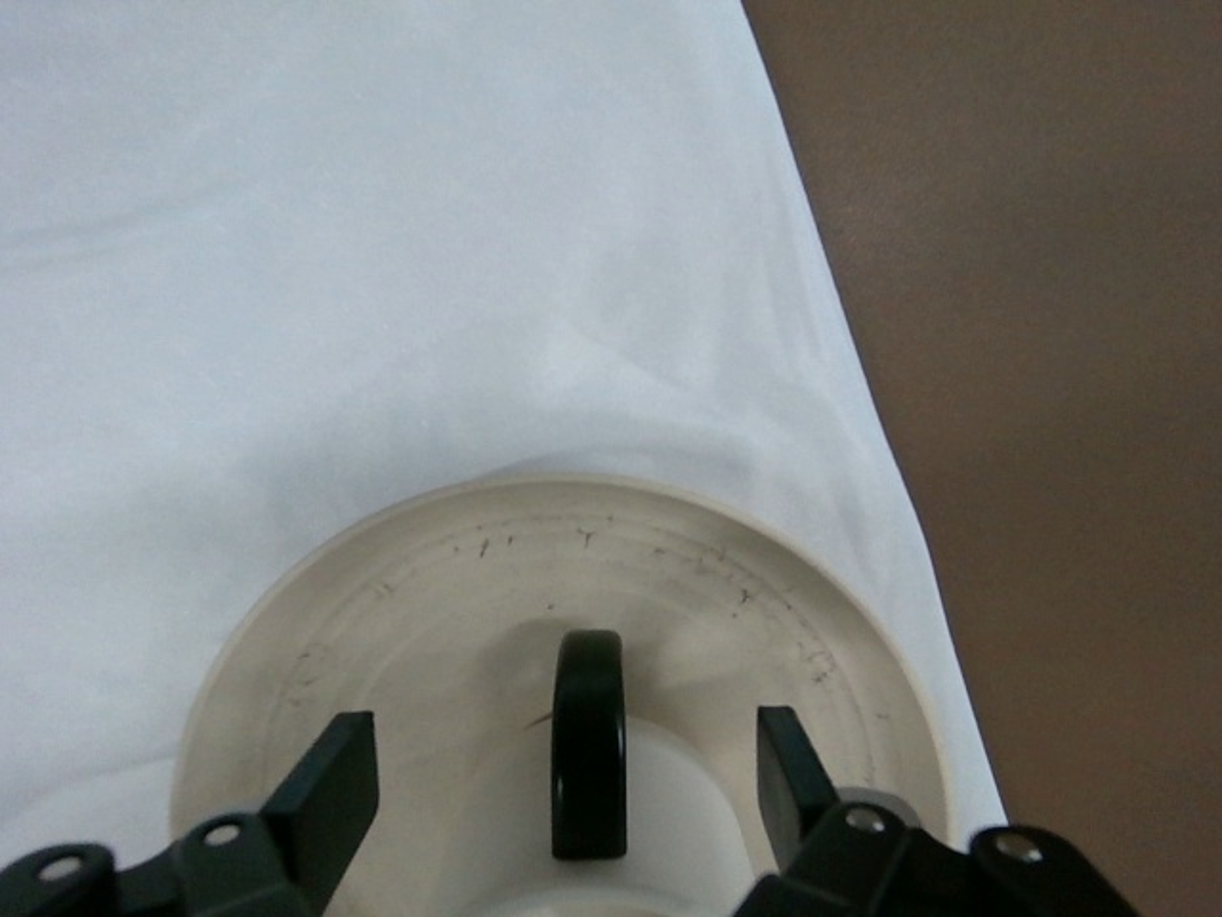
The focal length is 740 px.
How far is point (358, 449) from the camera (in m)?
0.224
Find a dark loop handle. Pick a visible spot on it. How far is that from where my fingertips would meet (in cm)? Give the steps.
Where the fingertips would meet: at (567, 730), depth ≈ 16.4 cm
Dark loop handle: at (587, 747), depth ≈ 16.4 cm
Forward = object depth - fingertip depth = 16.4 - 16.4 = 0.0 cm
Right of the fingertips ≈ 0.4 cm
Down from the fingertips ≈ 0.4 cm
Total distance = √(forward² + right² + down²) = √(0.0² + 0.4² + 0.4²) = 0.6 cm
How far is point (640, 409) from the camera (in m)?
0.223
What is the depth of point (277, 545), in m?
0.228
